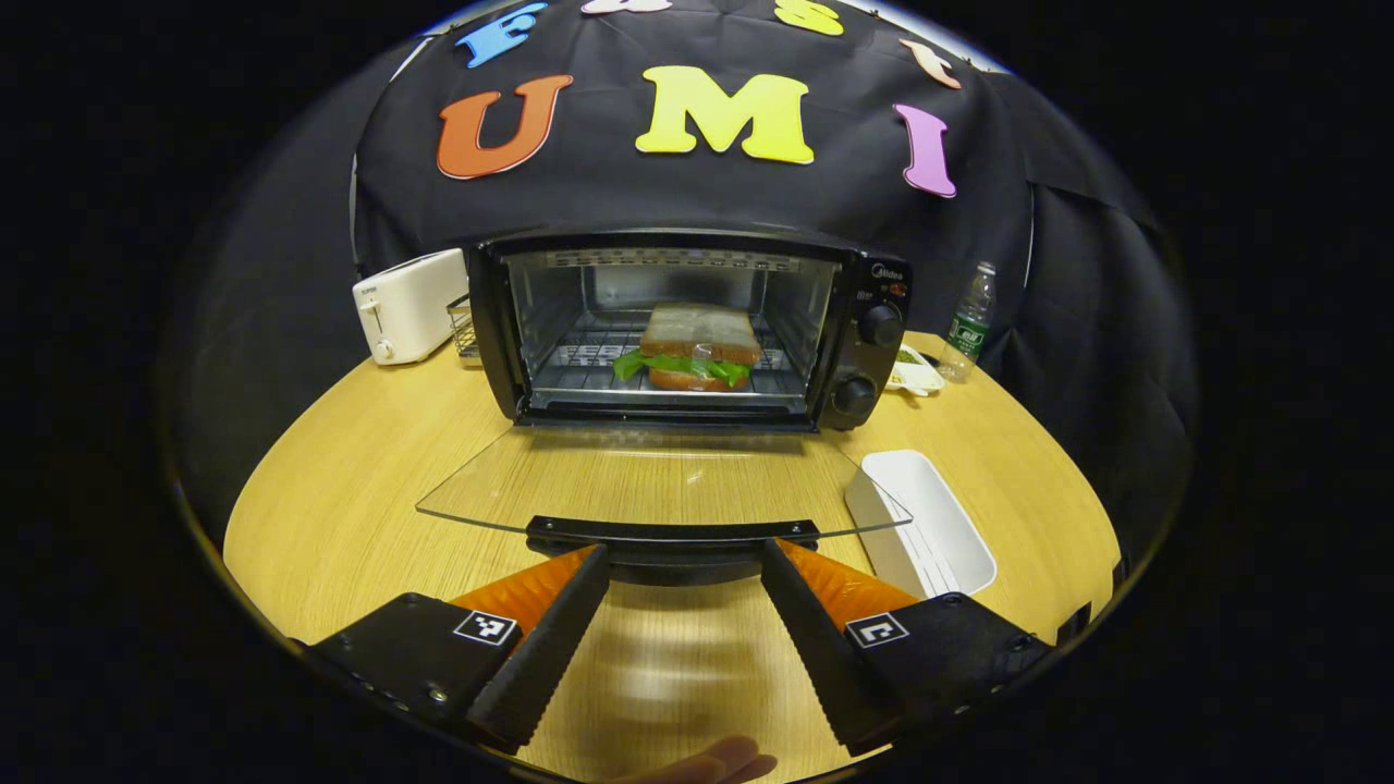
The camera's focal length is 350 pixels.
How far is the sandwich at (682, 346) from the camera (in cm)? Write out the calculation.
Real span ≈ 9.6 cm
Endpoints: (639, 345), (760, 349)
Apparent span = √((760 - 639)² + (349 - 345)²) = 121 px
Depth = focal length · real span / apparent span = 350 · 9.6 / 121 = 27.8 cm
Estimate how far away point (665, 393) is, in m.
0.275
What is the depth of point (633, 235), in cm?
18.9
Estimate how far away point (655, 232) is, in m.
0.188
